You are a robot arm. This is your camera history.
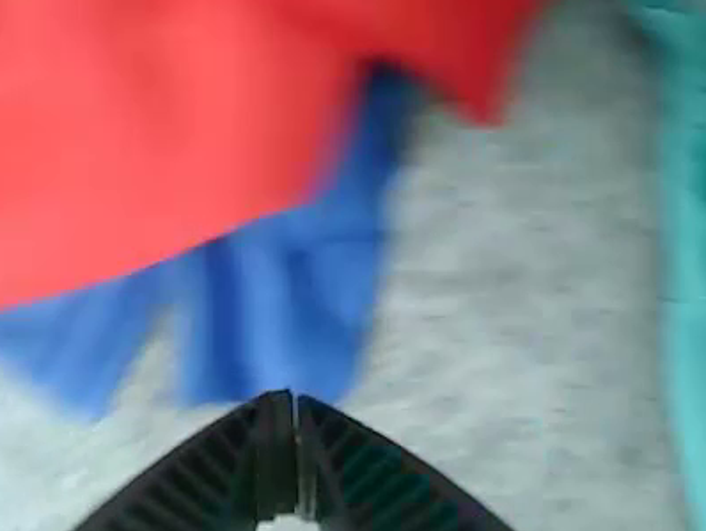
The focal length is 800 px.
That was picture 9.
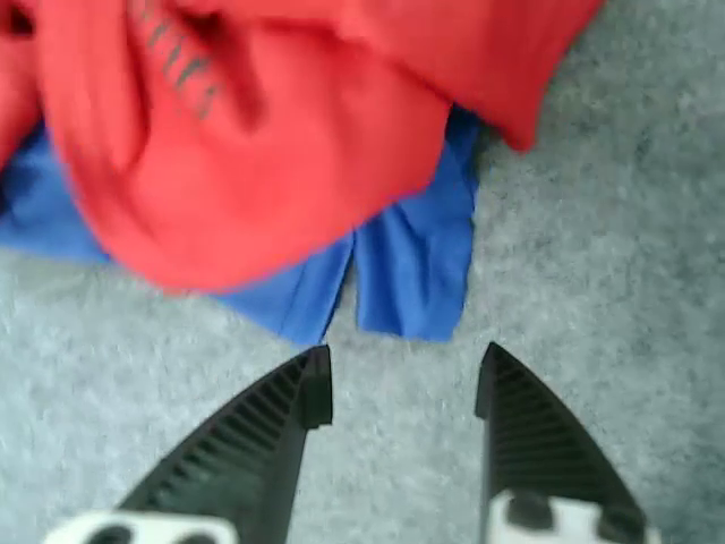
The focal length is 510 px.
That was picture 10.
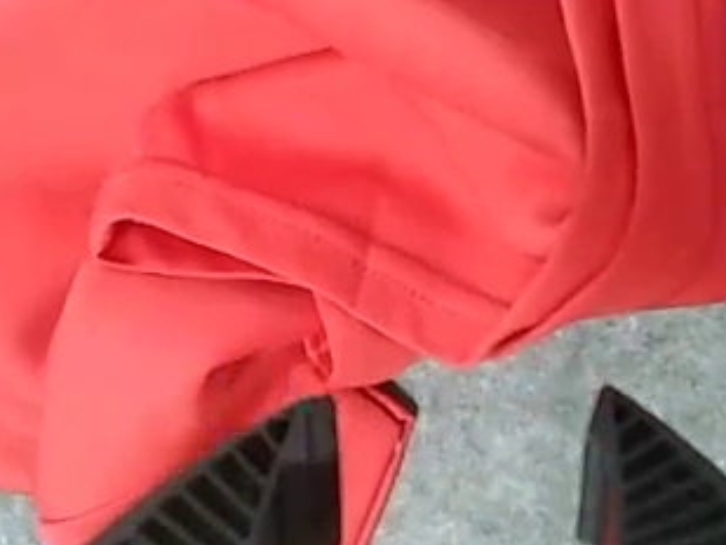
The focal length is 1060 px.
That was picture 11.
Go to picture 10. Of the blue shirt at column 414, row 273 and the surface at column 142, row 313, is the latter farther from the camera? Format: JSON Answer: {"estimate": true}
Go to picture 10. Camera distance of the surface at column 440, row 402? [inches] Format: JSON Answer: {"estimate_in": 9.6}
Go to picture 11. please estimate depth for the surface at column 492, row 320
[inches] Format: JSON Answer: {"estimate_in": 8.5}
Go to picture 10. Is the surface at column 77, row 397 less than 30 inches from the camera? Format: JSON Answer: {"estimate": true}
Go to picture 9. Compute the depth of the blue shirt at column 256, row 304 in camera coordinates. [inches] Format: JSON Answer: {"estimate_in": 7.2}
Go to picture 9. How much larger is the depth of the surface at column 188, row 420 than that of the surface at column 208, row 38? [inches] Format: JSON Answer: {"estimate_in": 3.7}
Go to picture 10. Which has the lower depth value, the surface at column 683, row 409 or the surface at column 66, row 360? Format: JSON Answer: {"estimate": "surface at column 683, row 409"}
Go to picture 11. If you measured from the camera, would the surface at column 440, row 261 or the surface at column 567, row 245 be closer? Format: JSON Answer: {"estimate": "surface at column 567, row 245"}
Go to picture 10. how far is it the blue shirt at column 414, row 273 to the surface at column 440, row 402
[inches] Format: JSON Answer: {"estimate_in": 2.9}
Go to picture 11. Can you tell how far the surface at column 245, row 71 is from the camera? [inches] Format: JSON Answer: {"estimate_in": 9.4}
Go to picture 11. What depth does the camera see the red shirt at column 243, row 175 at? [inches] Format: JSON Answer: {"estimate_in": 8.7}
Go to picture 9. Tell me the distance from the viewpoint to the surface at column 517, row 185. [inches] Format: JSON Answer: {"estimate_in": 8.0}
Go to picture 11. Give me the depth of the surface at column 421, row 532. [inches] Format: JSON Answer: {"estimate_in": 10.5}
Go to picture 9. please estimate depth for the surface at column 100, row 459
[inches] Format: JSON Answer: {"estimate_in": 8.9}
